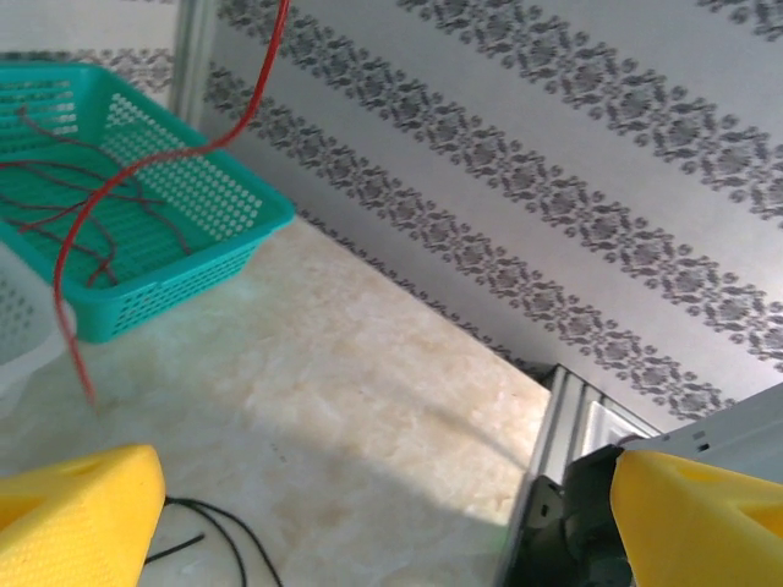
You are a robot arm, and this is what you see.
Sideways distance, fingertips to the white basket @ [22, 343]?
Left 10.6 in

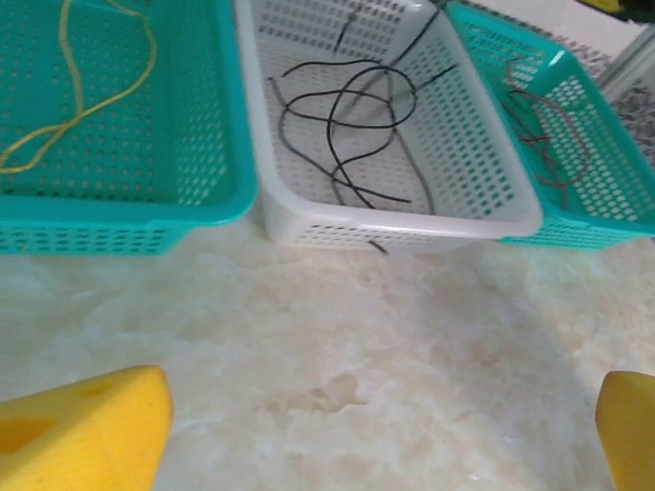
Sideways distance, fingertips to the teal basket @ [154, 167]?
Left 7.4 in

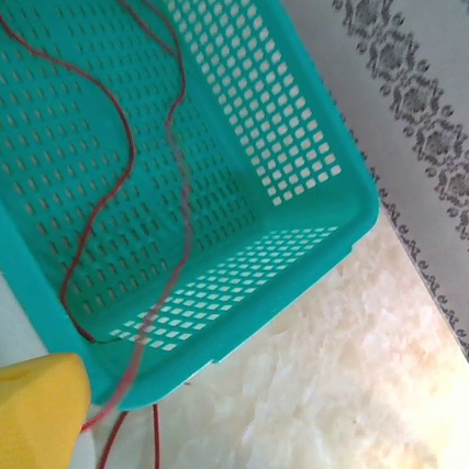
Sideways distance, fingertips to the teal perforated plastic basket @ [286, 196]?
Left 0.6 in

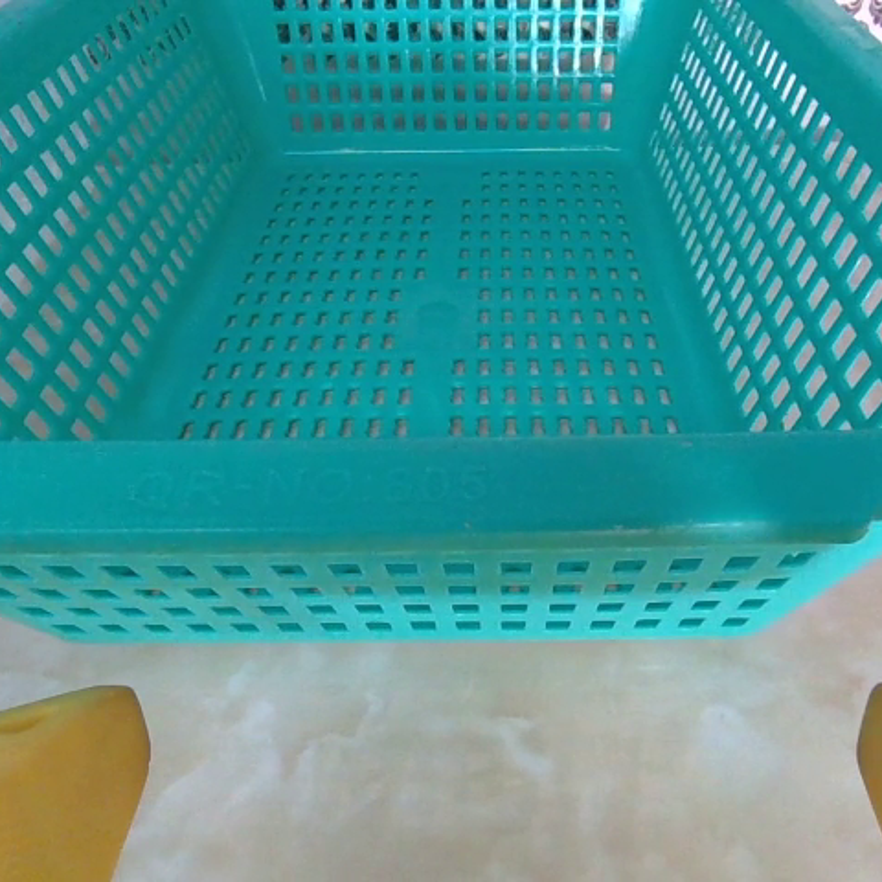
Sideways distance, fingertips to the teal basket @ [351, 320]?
Left 2.3 in

